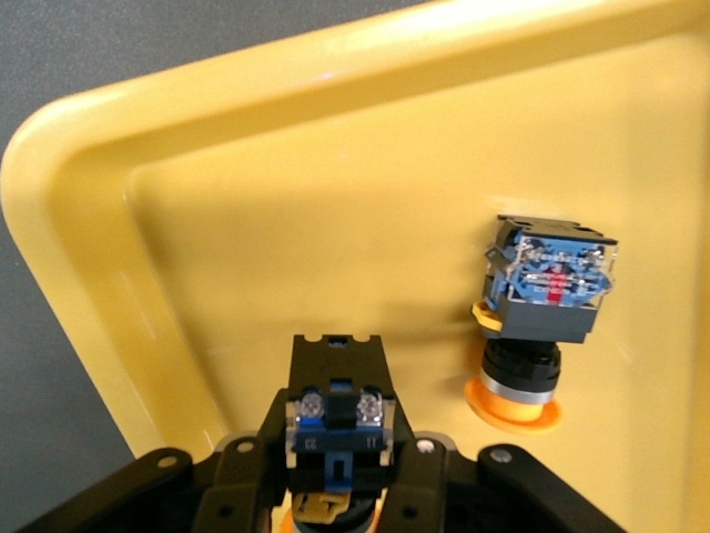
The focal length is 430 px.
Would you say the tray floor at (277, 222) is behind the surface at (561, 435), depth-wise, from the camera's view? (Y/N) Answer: N
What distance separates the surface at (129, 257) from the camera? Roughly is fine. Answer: 6 inches
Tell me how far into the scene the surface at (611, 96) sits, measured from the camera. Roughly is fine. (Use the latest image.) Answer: 6 inches
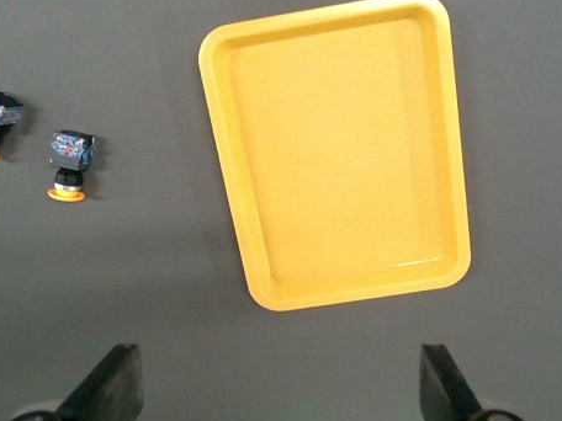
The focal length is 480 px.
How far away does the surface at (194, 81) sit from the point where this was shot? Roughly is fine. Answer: 21 inches
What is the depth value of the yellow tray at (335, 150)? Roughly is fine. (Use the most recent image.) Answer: 22 inches
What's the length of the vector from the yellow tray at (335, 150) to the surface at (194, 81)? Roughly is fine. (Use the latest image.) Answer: 7 inches
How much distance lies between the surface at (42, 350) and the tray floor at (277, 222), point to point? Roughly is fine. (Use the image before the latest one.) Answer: 5 inches
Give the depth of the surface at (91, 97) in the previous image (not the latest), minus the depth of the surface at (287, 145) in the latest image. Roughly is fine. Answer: -17 inches
